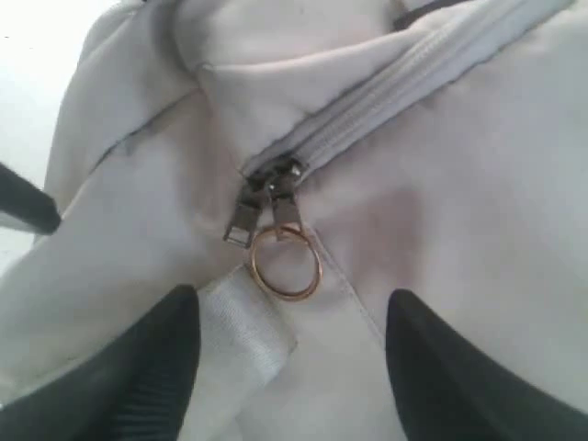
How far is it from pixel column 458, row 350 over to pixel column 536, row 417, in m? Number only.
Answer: 0.02
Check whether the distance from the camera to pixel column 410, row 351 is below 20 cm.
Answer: Yes.
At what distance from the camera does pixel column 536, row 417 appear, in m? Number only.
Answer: 0.07
